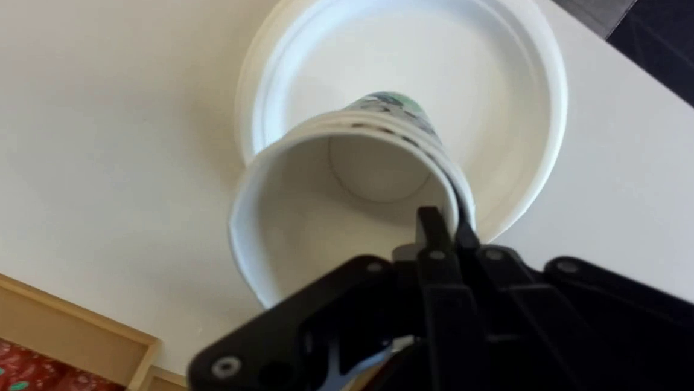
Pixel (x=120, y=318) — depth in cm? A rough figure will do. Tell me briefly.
Looks like 38 centimetres.
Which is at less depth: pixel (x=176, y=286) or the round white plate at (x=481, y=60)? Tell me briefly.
Closer: the round white plate at (x=481, y=60)
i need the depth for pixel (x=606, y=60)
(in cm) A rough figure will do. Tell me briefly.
It's about 30 centimetres away.
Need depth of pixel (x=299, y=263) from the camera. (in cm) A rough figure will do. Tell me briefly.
The camera is 20 centimetres from pixel (x=299, y=263).
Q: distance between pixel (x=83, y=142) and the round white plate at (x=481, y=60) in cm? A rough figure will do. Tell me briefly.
Straight line: 28 centimetres.
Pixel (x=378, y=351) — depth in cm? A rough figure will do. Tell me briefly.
Looks like 12 centimetres.
